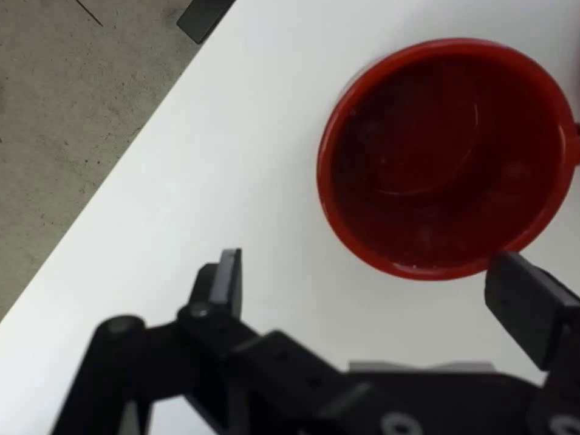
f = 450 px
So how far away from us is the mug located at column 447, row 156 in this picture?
23.4 cm
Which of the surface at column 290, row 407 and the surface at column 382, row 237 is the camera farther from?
the surface at column 382, row 237
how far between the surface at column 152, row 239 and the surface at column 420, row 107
17.4 cm
